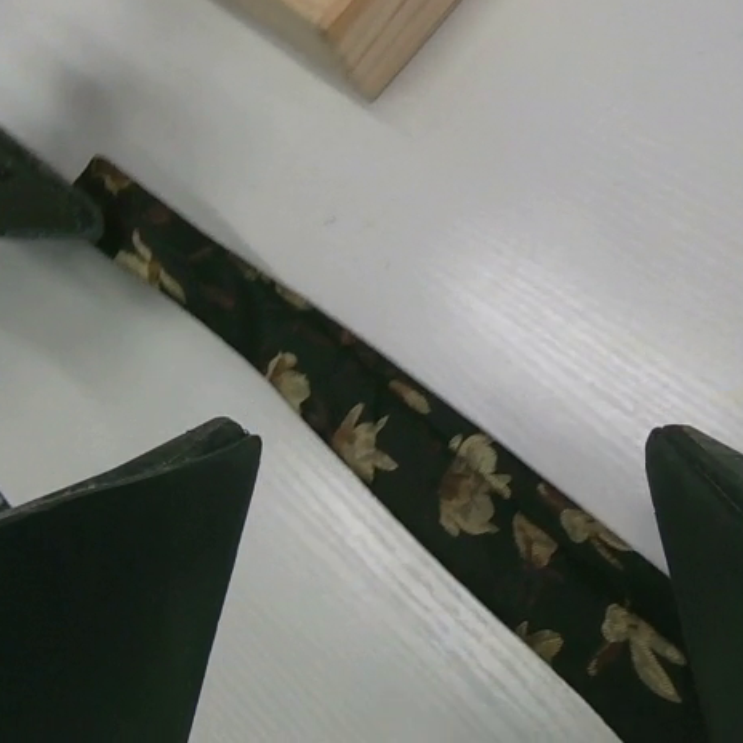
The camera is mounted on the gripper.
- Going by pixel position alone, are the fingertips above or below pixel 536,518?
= Above
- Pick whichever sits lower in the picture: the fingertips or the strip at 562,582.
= The strip at 562,582
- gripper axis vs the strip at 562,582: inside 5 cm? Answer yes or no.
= No
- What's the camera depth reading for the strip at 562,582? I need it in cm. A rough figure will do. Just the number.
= 23
